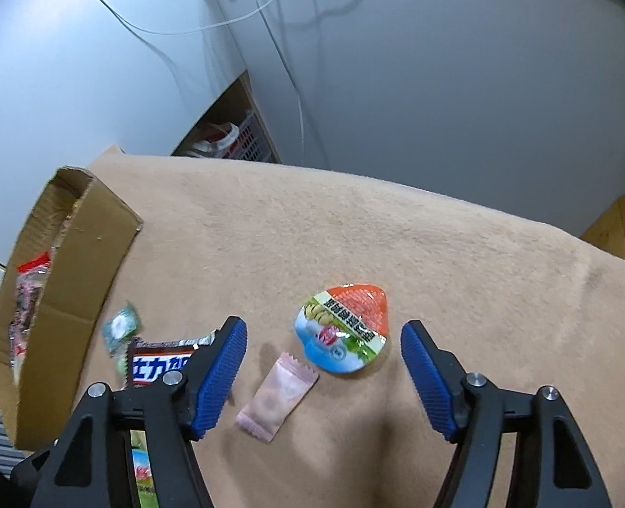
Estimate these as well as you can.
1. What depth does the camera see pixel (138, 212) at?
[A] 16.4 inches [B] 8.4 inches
B
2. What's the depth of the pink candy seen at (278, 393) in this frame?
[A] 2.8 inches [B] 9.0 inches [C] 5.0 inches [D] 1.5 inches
C
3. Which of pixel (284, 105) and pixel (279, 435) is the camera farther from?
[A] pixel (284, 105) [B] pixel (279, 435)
A
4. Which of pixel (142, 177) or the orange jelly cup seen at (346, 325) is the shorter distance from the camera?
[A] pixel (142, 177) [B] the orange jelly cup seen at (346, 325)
B
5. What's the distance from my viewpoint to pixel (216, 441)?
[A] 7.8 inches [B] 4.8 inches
B
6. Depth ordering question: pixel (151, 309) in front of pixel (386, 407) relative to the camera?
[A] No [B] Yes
A
